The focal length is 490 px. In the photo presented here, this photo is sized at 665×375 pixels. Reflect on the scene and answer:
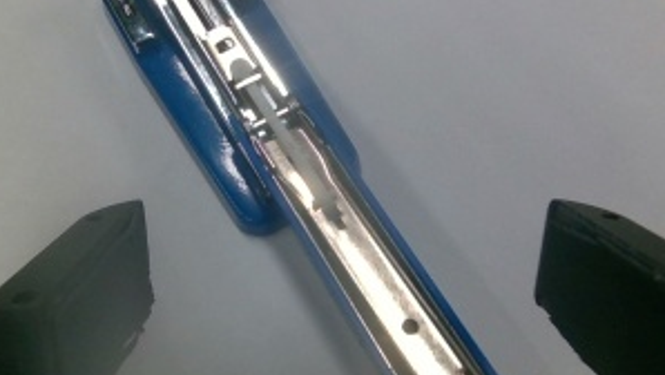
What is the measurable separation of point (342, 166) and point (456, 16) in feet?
0.33

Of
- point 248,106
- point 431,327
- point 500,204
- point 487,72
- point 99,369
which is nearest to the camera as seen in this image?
point 99,369

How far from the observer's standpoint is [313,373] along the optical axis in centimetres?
15.1

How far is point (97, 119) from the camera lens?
18.1 centimetres

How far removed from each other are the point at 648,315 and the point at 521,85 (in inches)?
5.36

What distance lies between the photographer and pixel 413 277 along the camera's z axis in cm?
13.1

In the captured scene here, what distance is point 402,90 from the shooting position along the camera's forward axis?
19.1cm

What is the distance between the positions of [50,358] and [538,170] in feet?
0.55

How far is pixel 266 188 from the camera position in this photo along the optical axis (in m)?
0.16

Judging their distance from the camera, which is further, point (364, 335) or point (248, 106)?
point (248, 106)

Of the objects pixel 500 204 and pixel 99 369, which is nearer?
pixel 99 369

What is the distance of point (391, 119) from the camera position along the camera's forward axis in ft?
0.61

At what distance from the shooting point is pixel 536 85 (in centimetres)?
19.4

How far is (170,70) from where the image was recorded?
6.89 inches

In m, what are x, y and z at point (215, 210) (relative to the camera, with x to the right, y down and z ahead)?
(-0.042, 0.008, 0.169)

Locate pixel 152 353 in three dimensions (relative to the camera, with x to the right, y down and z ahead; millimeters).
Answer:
(-58, 53, 151)

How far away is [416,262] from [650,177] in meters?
0.11

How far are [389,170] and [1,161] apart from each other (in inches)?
5.69

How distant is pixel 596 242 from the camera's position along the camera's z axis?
83mm

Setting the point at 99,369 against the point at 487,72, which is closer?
the point at 99,369

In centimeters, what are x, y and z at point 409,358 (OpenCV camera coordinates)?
(1.9, 4.3, 12.2)

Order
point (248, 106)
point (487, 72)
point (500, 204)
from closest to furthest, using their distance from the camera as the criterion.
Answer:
point (248, 106) < point (500, 204) < point (487, 72)

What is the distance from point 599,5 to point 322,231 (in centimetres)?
16.2
